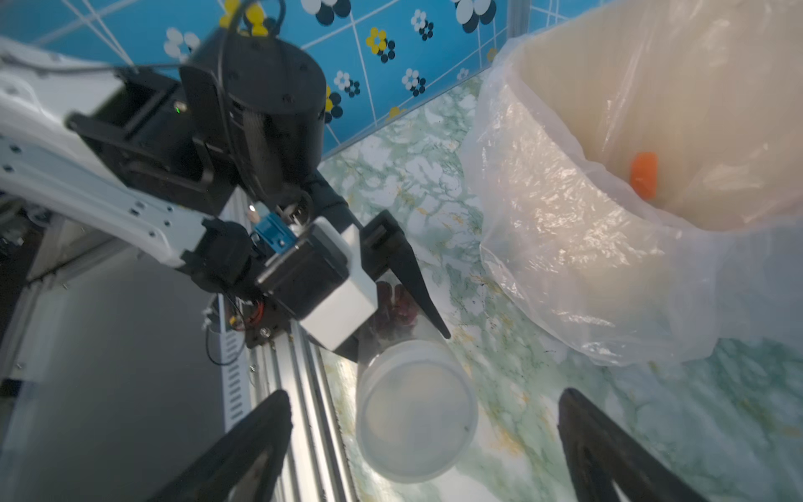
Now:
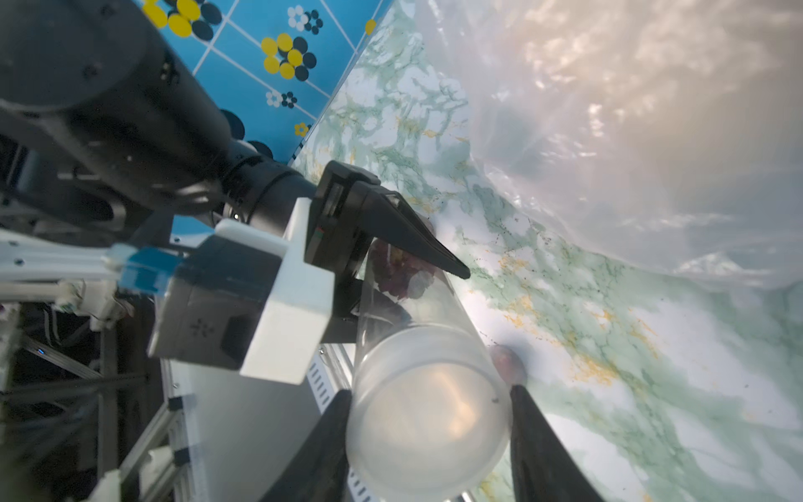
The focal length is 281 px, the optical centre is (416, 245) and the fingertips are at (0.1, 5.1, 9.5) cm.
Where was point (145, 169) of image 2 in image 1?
[275, 164]
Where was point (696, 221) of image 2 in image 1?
[595, 321]
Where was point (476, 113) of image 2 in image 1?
[492, 224]
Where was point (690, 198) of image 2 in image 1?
[595, 309]
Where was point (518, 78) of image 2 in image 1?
[528, 221]
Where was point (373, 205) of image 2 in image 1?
[403, 252]
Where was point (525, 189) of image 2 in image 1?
[511, 278]
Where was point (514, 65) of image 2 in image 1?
[528, 214]
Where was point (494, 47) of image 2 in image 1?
[520, 201]
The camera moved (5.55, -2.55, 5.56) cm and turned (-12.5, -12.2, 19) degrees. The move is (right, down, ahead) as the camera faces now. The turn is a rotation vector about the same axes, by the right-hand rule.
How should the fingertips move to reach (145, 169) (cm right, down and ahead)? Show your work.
Same point in image 1: (275, 164)
Lens distortion: small
Corrected for the turn = (275, 164) rotated by (12.5, 12.2, -19) degrees = (308, 146)
Shift in x = 308 − 145 = 163 px
Pixels from centre = 308 − 416 = -108 px
Depth = (focal length × move right − pixels from centre × move ahead) ÷ shift = (281 × 5.55 − (-108) × 5.56) ÷ 163 = (1559.55 − (-600.48)) ÷ 163 = 2160.03 ÷ 163 = 13.3 cm
Right of the camera ≈ -13.0 cm
Down from the camera ≈ -3.4 cm
Offset = (right, down, depth) − fingertips = (-13.0, -3.4, 13.3) − (0.1, 5.1, 9.5) = (-13.1, -8.5, 3.8) cm
Between the fingers? no
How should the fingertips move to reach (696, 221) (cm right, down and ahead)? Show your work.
Same point in image 1: (595, 321)
Lens distortion: small, but non-square pixels can throw off triangulation
Depth by eye ≈ 8.1 cm
Right of the camera = (x − centre x) × depth ÷ focal length = (696 − 416) × 8.1 ÷ 281 = 8.1 cm
Down from the camera = (y − centre y) × depth ÷ focal length = (221 − 245) × 8.1 ÷ 281 = -0.7 cm
Offset = (right, down, depth) − fingertips = (8.1, -0.7, 8.1) − (0.1, 5.1, 9.5) = (8.0, -5.8, -1.4) cm
Between the fingers? no
